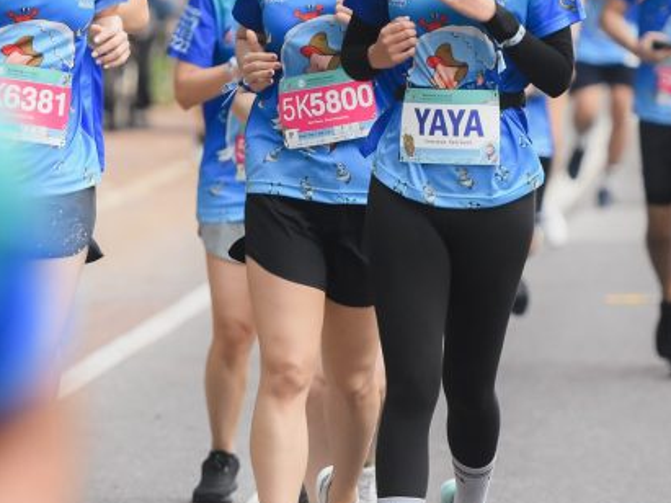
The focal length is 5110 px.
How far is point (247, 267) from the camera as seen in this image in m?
12.7

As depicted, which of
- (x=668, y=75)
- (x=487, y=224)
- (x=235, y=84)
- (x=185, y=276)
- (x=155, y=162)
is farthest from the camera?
(x=155, y=162)

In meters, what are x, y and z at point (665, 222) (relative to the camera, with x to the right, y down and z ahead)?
(1.32, -0.11, 20.41)

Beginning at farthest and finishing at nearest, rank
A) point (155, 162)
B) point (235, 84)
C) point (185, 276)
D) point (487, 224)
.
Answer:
point (155, 162)
point (185, 276)
point (235, 84)
point (487, 224)

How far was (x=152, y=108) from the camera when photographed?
156 ft

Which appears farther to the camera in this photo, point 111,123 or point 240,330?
point 111,123

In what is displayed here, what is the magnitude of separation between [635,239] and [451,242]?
18.3 m

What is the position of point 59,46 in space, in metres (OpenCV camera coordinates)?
(-0.67, -0.50, 12.47)

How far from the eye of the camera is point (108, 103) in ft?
145

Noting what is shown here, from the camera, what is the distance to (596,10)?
1311 inches

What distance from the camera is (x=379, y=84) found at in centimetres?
1237

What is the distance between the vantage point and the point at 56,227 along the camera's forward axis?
1233cm

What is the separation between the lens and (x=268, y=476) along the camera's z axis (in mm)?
12554

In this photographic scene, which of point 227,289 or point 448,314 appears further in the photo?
point 227,289

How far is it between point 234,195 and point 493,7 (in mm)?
3470

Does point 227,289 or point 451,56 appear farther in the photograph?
point 227,289

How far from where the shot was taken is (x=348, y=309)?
12802 millimetres

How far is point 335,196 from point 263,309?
0.36 metres

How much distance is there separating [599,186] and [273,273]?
846 inches

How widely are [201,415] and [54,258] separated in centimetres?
611

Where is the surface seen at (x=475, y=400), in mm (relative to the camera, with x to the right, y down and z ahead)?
(328, 349, 11957)

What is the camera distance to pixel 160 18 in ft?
155

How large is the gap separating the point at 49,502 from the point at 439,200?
300 inches
